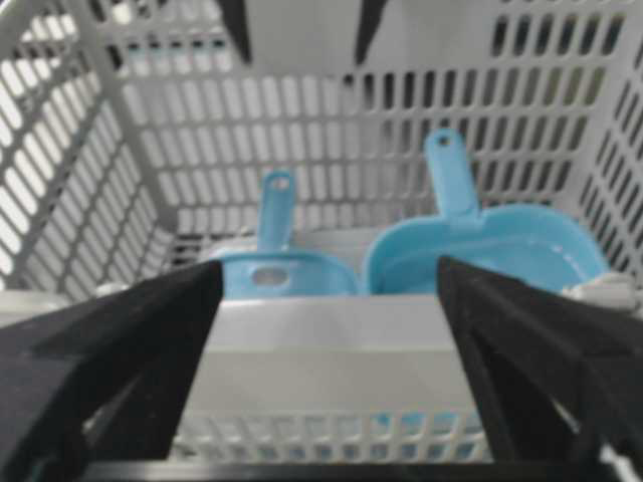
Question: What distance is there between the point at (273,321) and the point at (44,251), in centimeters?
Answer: 22.1 centimeters

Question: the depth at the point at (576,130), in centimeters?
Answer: 47.4 centimeters

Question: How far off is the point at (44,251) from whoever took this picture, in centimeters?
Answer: 37.7 centimeters

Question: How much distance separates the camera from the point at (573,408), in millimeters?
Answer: 87 millimeters

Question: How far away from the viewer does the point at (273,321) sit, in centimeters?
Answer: 20.9 centimeters

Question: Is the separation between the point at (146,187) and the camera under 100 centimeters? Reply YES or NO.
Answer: YES

